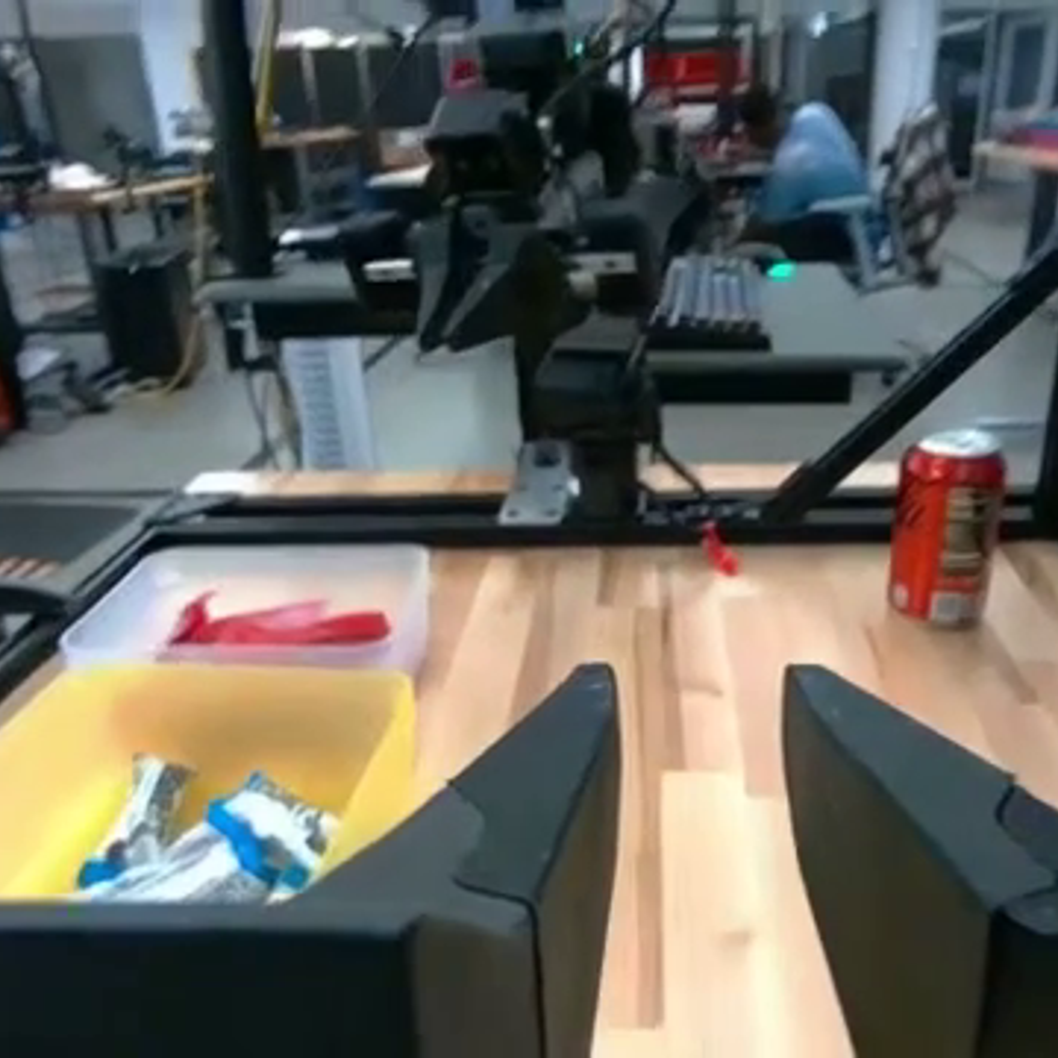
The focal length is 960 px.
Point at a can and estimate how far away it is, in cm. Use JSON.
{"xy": [947, 530], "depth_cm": 59.5}
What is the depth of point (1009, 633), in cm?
62.4
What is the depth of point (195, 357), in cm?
452.0
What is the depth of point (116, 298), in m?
4.19
